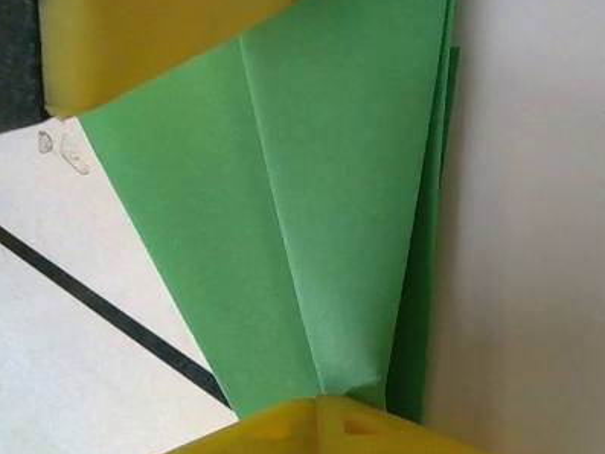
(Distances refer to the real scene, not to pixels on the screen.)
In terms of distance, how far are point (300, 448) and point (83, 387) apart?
76 mm

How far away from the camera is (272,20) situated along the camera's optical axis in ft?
0.291

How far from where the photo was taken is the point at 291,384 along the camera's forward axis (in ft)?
0.327

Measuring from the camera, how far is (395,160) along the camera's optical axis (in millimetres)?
83

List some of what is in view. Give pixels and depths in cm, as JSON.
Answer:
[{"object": "folded paper", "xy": [334, 171], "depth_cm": 8.7}]

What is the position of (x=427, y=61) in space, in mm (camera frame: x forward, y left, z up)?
(80, -17, 22)

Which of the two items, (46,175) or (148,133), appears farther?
(46,175)

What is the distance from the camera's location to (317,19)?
3.34 inches

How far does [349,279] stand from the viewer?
89 mm

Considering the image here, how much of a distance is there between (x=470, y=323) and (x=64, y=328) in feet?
0.300

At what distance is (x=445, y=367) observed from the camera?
88 millimetres

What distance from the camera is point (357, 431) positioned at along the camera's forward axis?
0.080 meters

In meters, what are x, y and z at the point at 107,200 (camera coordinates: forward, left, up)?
(0.124, 0.040, 0.006)

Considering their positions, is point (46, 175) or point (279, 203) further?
point (46, 175)

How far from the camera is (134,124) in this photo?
4.36 inches

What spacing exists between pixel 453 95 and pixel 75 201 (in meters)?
0.085

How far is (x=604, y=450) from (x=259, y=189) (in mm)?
60

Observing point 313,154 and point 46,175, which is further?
point 46,175
